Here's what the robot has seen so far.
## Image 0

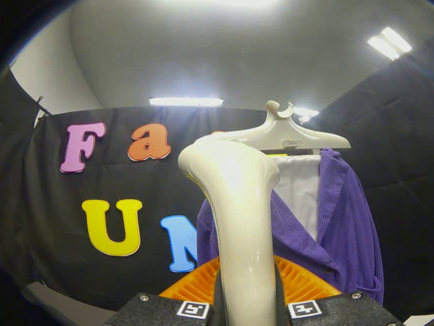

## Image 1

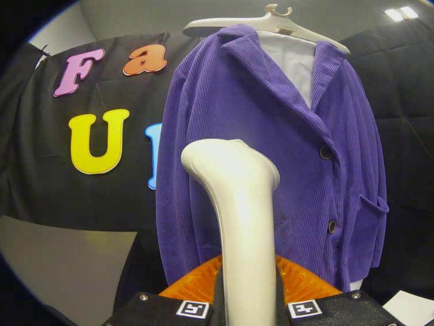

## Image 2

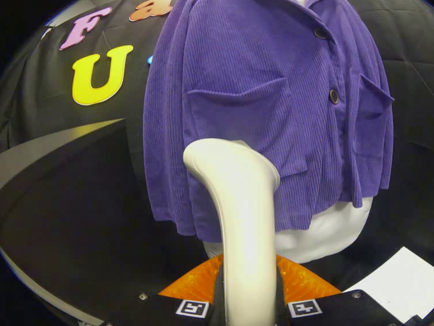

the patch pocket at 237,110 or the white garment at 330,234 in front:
The patch pocket.
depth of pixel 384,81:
21 centimetres.
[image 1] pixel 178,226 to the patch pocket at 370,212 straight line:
28 centimetres.
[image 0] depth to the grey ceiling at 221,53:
201 centimetres.
